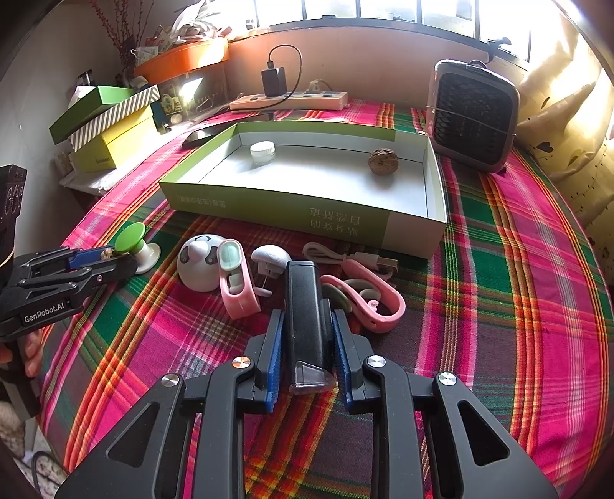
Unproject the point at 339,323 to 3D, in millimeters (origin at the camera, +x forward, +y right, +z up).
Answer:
(103, 15, -30)

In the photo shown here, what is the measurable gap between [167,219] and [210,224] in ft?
0.194

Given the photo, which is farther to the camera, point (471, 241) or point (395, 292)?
point (471, 241)

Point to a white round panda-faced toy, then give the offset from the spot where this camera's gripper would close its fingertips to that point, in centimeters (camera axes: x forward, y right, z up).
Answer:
(200, 266), offset (1.4, -6.9, 3.1)

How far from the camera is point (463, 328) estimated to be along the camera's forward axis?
0.116 metres

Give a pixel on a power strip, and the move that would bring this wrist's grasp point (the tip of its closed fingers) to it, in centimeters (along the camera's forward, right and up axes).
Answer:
(291, 100), offset (26.6, -2.9, 34.9)

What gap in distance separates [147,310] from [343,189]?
19.2 centimetres

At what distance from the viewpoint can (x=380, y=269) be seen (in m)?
0.134

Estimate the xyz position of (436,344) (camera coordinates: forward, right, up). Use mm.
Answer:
(114, 75, -49)

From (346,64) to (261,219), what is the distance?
51.2 centimetres

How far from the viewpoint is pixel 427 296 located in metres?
0.133

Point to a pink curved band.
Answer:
[378,297]

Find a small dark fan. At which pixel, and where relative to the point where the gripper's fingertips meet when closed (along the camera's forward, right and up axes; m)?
[476,114], offset (0.049, 0.194, 0.199)

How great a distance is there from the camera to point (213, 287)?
0.146m

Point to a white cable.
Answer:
[334,257]

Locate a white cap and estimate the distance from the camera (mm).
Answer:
(263, 152), 236 mm

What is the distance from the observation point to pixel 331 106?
380 millimetres

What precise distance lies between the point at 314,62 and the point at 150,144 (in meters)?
0.443

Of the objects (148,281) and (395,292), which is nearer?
(395,292)

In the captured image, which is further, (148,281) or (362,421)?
(148,281)

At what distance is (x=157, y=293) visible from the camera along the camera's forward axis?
15.2 cm

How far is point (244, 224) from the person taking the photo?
188mm

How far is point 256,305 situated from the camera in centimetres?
12.7
